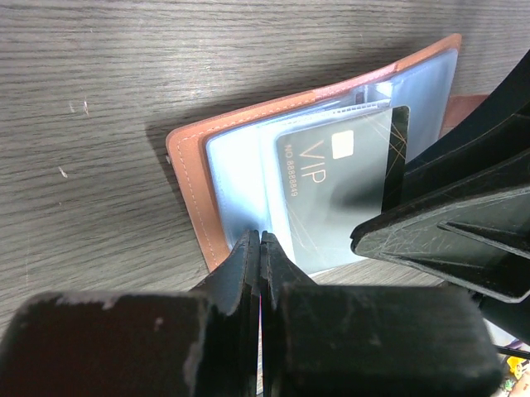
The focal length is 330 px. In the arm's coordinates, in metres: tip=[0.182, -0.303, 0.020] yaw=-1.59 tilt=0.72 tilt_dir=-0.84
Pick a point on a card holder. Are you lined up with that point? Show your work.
Card holder: pixel (192, 186)
Spot straight below the gripper: (248, 231)
Error right in the image ~ -0.028 m
Error up in the image ~ 0.031 m
Image right, in the arm's axes = (cos(yaw), sin(yaw)) = (cos(-1.59), sin(-1.59)) = (-0.019, -1.000)
Image up, in the arm's axes = (-sin(yaw), cos(yaw)) = (1.000, -0.019)
Move = error right * image right + error up * image up = -0.028 * (-0.019, -1.000) + 0.031 * (1.000, -0.019) = (0.032, 0.027) m
Goal = tip + move = (0.182, -0.303) + (0.032, 0.027) = (0.214, -0.276) m
Length of the move = sqrt(0.032**2 + 0.027**2) = 0.042 m
Lined up (within 0.02 m)? 0.042 >= 0.02, so no
